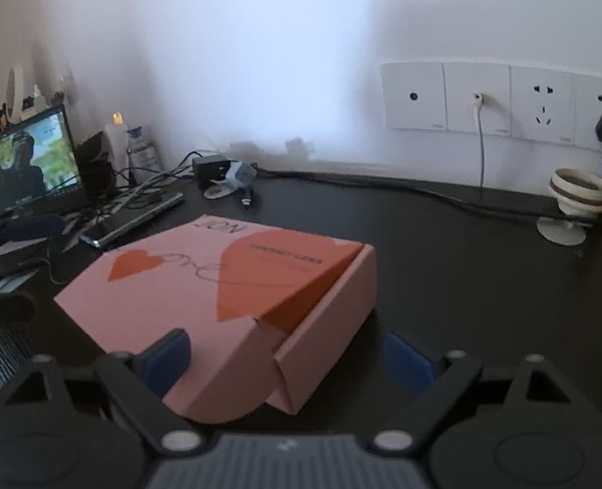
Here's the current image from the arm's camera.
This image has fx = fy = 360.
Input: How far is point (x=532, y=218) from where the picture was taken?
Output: Roughly 34.1 cm.
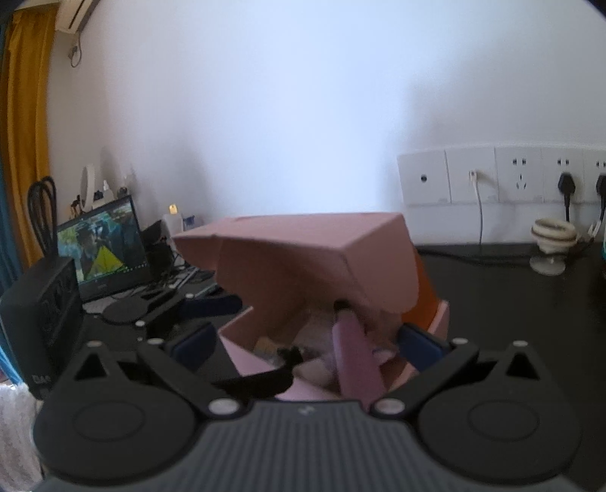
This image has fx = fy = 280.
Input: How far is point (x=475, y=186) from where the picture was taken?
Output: Roughly 36.2 cm.
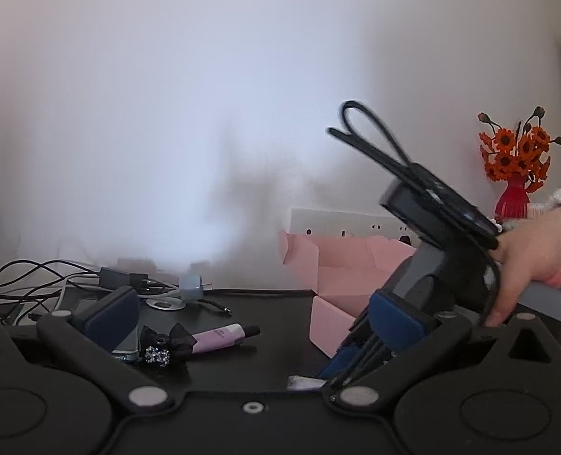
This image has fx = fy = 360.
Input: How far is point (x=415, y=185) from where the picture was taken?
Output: Roughly 20.3 cm.
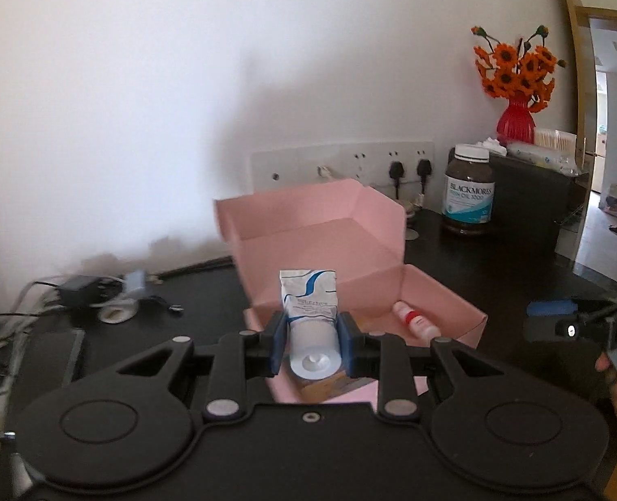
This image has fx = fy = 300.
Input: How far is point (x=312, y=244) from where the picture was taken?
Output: Roughly 34.4 cm.
